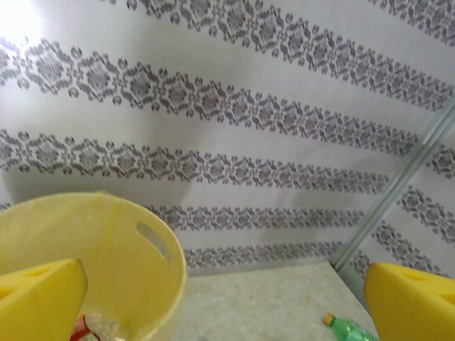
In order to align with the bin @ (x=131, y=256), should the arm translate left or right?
Left.
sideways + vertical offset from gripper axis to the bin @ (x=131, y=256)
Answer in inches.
Left by 6.4 inches; down by 10.9 inches.
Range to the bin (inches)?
19.4 inches.
